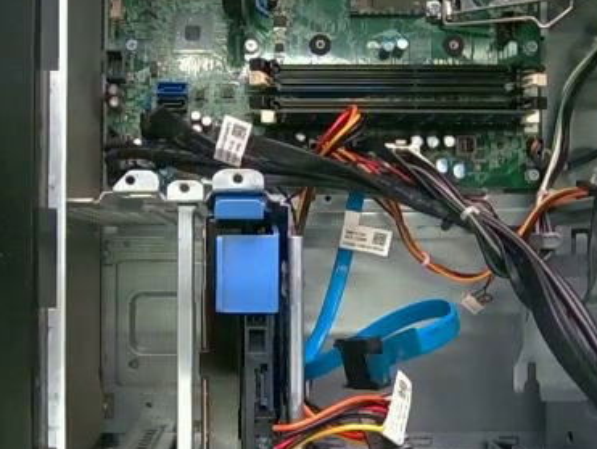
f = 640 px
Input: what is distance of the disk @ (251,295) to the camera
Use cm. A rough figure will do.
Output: Estimated at 22 cm.
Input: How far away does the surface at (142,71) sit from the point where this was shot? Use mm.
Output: Close to 357 mm.
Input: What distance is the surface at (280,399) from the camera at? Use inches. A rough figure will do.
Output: Looks like 9 in.
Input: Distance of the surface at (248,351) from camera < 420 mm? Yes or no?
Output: Yes
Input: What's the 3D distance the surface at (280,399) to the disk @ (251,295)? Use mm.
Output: ~41 mm
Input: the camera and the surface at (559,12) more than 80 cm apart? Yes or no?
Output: No
